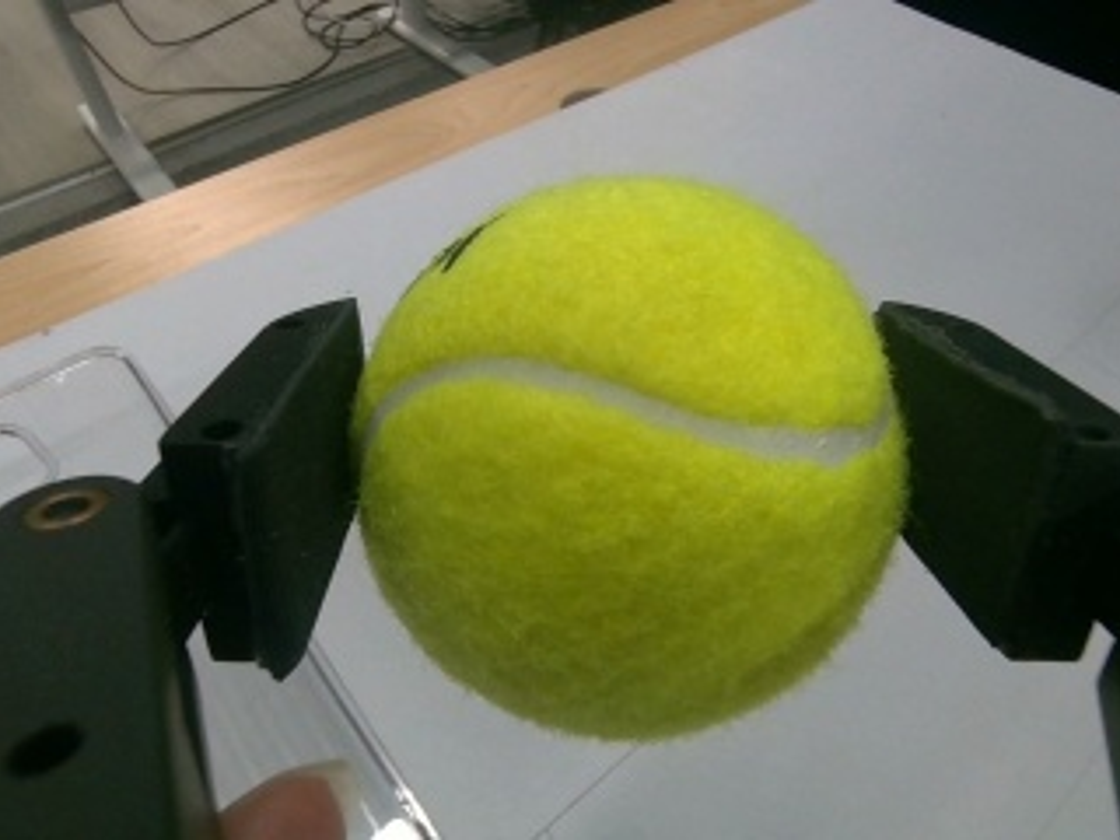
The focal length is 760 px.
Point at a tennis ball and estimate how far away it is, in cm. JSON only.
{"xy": [631, 453], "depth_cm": 7.5}
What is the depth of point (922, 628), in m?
0.256
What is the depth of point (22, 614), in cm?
6.1
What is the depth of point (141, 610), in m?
0.062
